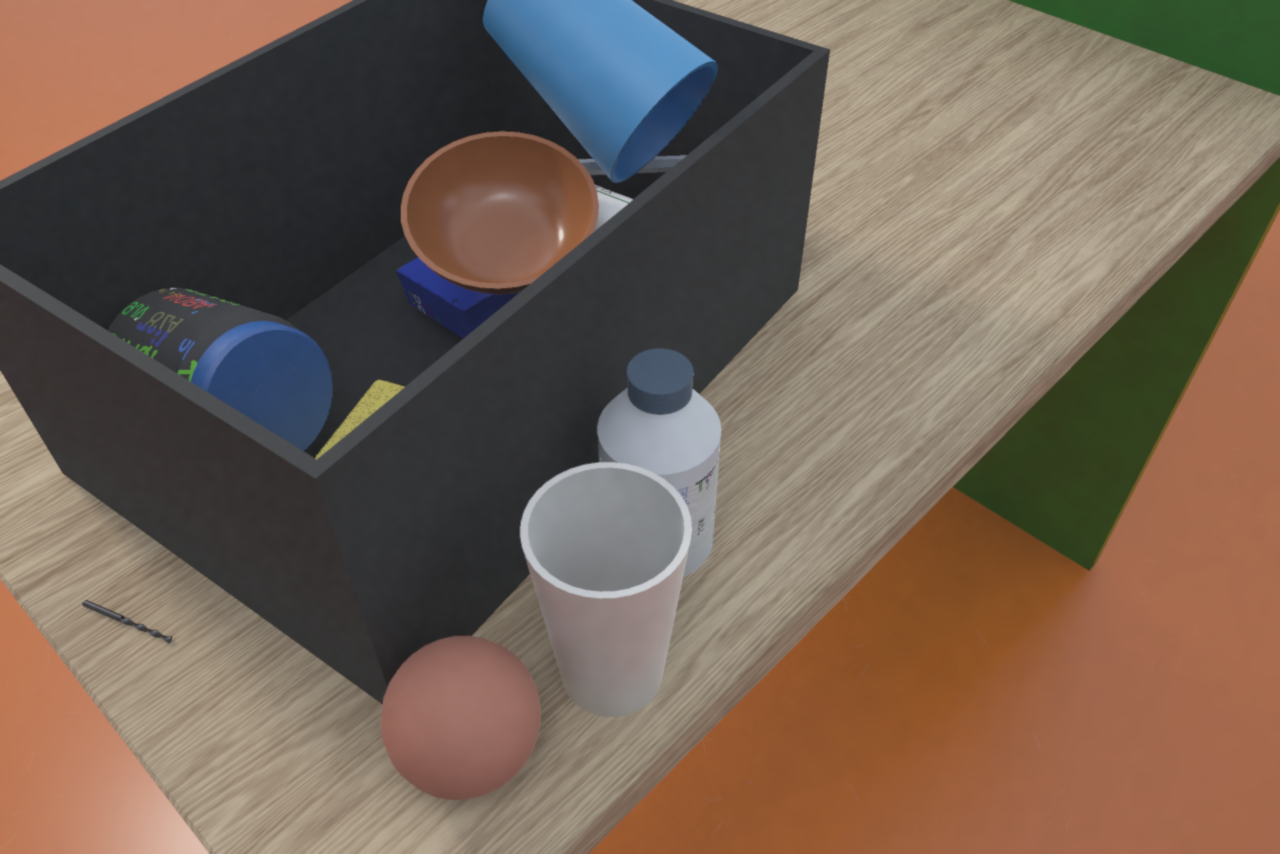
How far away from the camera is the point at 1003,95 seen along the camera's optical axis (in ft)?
2.90

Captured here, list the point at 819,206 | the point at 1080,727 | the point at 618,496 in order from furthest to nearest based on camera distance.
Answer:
the point at 1080,727 > the point at 819,206 > the point at 618,496

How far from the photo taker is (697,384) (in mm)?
635

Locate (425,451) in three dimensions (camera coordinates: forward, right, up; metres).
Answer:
(0.425, -0.086, -0.010)

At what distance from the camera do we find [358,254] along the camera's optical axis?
2.354ft

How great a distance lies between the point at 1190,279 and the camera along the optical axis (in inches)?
40.28

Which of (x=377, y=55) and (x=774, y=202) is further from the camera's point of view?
(x=377, y=55)

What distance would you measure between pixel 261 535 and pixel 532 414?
12.7 cm

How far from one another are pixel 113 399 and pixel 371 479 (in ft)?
0.46

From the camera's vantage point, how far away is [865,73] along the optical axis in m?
0.91

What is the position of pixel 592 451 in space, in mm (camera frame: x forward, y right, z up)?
(554, -25, -13)

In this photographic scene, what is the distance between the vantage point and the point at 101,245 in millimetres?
554

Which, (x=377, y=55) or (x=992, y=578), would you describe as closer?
(x=377, y=55)

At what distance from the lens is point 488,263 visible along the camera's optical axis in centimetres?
56.3

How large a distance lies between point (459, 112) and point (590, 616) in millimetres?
447

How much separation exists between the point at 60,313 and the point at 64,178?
12.2 cm

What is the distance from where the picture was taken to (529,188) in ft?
1.91

